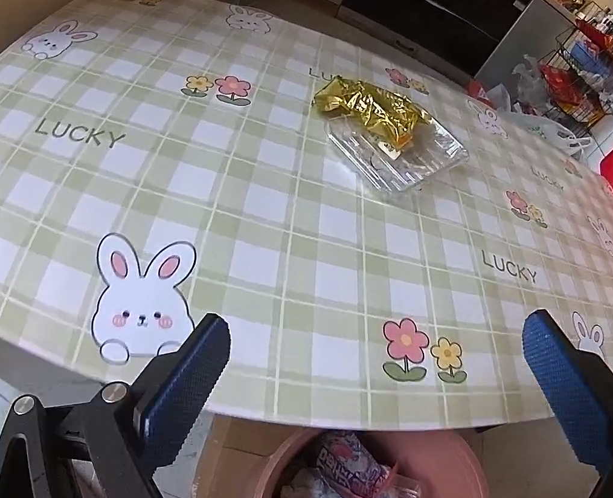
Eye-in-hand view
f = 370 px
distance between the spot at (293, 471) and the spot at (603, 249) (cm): 61
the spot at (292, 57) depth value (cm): 47
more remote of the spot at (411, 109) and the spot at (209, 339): spot at (411, 109)
